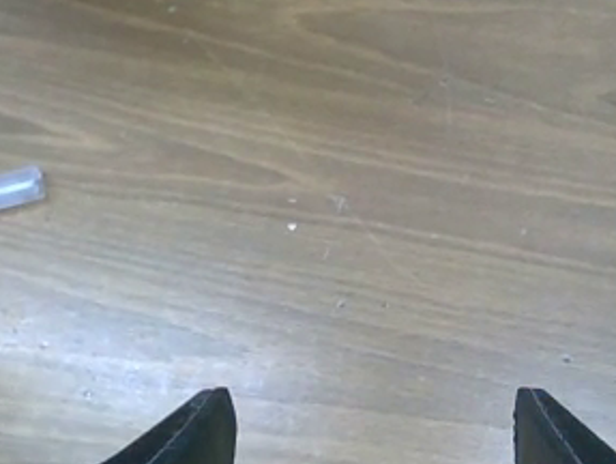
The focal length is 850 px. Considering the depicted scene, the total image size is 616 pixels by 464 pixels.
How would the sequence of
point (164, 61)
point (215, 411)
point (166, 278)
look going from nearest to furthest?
point (215, 411)
point (166, 278)
point (164, 61)

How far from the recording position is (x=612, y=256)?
0.324 meters

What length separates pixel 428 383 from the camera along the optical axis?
319 millimetres

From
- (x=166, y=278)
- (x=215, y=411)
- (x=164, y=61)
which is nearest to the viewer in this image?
(x=215, y=411)

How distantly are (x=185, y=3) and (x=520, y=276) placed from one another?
188 mm

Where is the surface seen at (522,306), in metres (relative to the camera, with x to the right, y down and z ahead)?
(0.084, 0.029, 0.323)

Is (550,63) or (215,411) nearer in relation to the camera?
(215,411)

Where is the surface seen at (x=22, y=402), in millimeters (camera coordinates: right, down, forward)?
(-111, 67, 340)

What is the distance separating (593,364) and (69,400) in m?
0.204

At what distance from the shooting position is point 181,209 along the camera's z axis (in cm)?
35.5

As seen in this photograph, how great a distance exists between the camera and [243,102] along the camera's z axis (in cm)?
36.5

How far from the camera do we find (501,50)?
35.7 cm

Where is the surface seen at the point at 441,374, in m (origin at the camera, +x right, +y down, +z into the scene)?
(0.052, 0.055, 0.319)

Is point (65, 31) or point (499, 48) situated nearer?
point (499, 48)

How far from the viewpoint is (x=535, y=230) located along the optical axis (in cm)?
33.1

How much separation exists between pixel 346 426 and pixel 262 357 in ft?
0.140

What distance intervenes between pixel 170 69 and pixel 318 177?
8.1 cm

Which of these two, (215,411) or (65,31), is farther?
(65,31)

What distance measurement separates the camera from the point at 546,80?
1.147 ft

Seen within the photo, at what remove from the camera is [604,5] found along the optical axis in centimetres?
35.6

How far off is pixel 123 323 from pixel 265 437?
7.4 centimetres

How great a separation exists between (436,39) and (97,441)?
21.4 cm

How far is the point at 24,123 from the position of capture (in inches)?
14.81
